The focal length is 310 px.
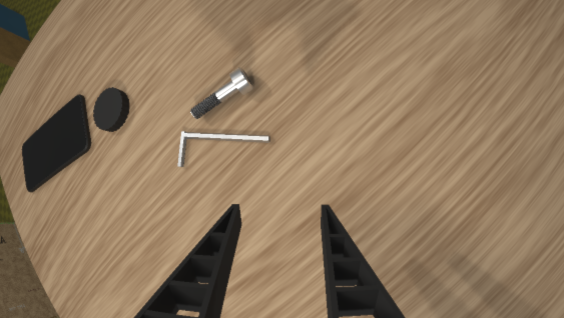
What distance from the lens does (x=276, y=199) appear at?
0.255 meters

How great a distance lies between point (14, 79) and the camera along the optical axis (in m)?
0.387

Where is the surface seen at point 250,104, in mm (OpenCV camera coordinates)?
(-27, -48, 269)

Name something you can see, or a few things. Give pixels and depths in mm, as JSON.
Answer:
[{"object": "phone", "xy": [56, 143], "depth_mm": 322}, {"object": "hex key", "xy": [216, 137], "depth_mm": 268}, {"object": "cap", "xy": [111, 109], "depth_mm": 295}, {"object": "bolt", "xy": [224, 92], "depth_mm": 258}]

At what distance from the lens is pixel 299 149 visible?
255 millimetres

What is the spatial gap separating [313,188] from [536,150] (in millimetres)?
200

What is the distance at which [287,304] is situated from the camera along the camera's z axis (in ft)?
0.803

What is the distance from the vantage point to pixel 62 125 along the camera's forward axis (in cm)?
32.2

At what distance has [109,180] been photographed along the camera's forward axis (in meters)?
0.302

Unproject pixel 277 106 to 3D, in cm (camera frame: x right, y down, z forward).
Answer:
(-0.4, -4.5, 26.3)

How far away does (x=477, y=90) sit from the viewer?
223mm

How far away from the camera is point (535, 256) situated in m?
0.195
